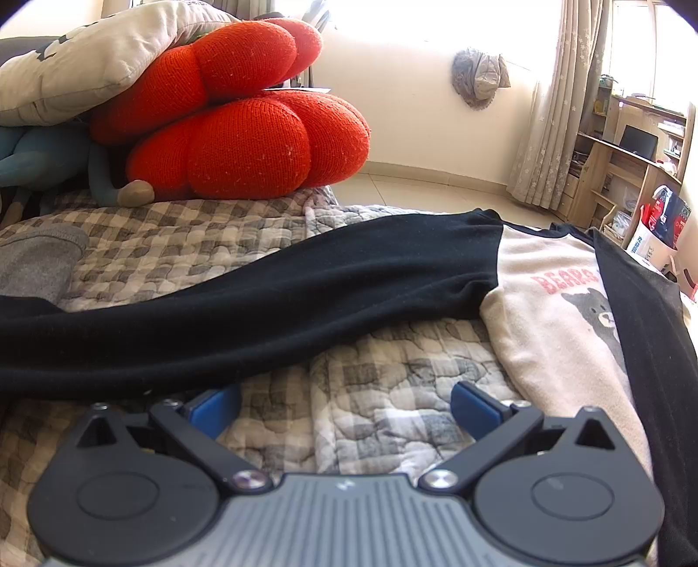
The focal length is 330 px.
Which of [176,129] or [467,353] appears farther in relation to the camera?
[176,129]

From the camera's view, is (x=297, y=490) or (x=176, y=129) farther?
(x=176, y=129)

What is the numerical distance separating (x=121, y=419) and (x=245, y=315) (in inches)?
3.53

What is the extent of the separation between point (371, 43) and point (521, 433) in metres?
2.291

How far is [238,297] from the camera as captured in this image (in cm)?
16.7

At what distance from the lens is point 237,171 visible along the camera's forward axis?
11.87 inches

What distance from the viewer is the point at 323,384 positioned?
15.0 centimetres

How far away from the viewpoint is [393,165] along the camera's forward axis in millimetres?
2075

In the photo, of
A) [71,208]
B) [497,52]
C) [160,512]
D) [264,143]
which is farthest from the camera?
[497,52]

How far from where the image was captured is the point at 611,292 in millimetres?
242

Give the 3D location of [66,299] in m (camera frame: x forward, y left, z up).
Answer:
(0.187, 0.219, 0.006)

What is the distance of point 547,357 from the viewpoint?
0.550ft

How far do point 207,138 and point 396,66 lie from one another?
2021mm

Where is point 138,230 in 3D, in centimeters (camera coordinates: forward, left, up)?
(27.1, 20.5, 7.6)

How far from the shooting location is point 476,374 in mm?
162

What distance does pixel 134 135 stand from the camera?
0.312m

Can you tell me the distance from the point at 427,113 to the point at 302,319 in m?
2.227
